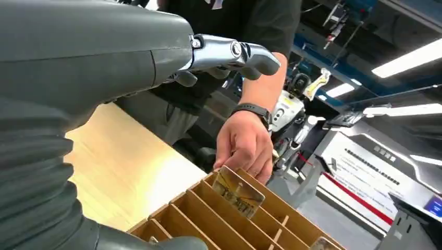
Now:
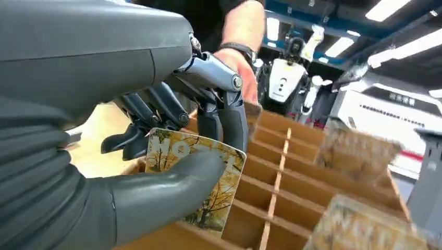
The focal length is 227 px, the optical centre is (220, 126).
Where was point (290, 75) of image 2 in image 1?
[288, 108]
